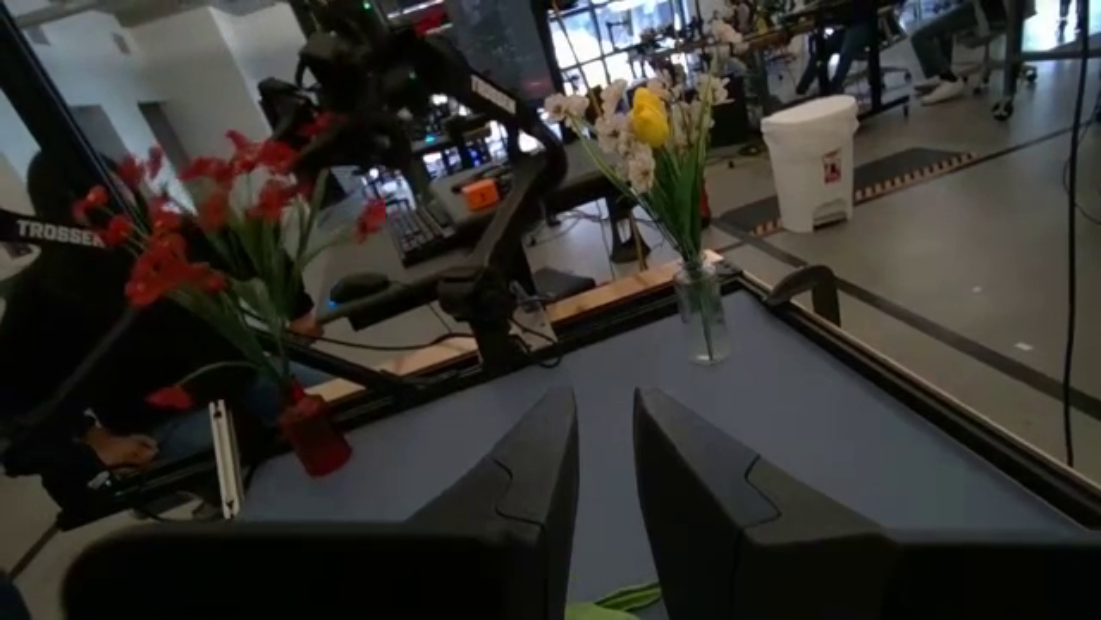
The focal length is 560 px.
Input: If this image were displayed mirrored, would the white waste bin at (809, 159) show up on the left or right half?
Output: left
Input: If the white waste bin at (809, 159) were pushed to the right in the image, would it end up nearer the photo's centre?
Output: no
